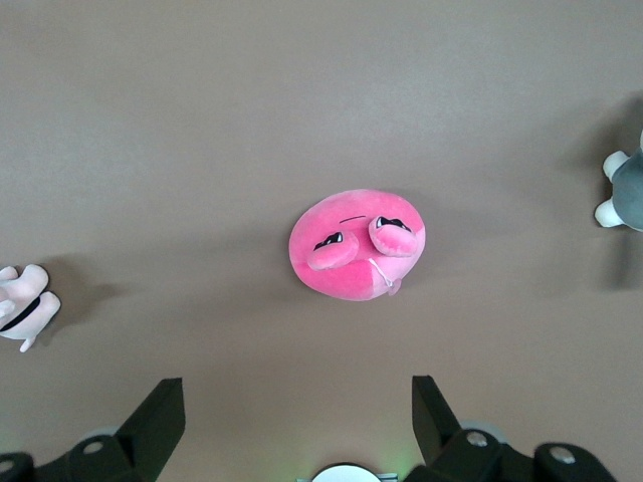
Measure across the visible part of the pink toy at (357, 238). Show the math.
True size ≈ 14.9 cm
Opposite edges: (357, 190), (357, 300)
Apparent size = 300 - 190 = 110 px
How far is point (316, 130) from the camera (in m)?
0.58
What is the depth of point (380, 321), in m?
0.64
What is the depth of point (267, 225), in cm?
61.9
